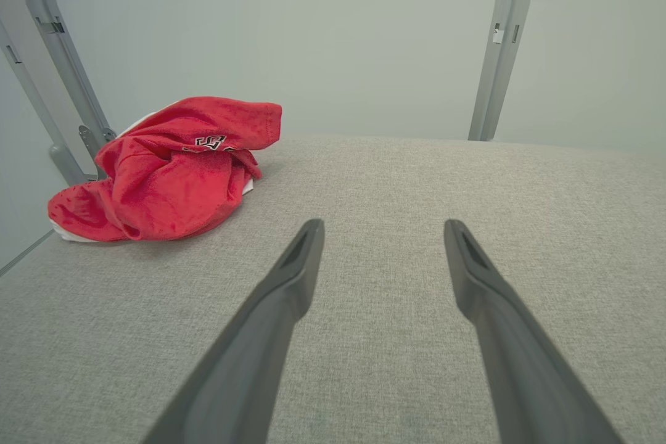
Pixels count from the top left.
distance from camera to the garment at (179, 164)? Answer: ~0.249 meters
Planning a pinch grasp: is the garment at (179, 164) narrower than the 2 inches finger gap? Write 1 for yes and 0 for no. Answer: 0
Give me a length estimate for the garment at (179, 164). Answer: ~0.207 meters
